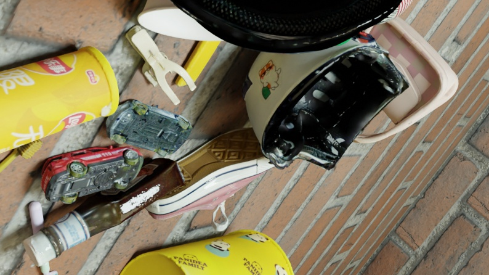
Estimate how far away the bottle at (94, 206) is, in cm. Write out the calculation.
Opposite edges: (28, 255), (178, 167)
Actual span ≈ 21.6 cm
Span in the image = sqrt((178 - 28)^2 + (255 - 167)^2) = 174 px
Focal length ≈ 570 px
Depth = focal length * actual span / span in the image = 570 * 21.6 / 174 = 70.8 cm
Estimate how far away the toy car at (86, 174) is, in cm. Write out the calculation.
Opposite edges: (41, 184), (143, 161)
Actual span ≈ 12.2 cm
Span in the image = sqrt((143 - 41)^2 + (184 - 161)^2) = 105 px
Depth = focal length * actual span / span in the image = 570 * 12.2 / 105 = 66.2 cm
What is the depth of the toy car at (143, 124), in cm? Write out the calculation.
Opposite edges: (109, 116), (185, 141)
Actual span ≈ 9.9 cm
Span in the image = sqrt((185 - 109)^2 + (141 - 116)^2) = 80 px
Depth = focal length * actual span / span in the image = 570 * 9.9 / 80 = 70.5 cm
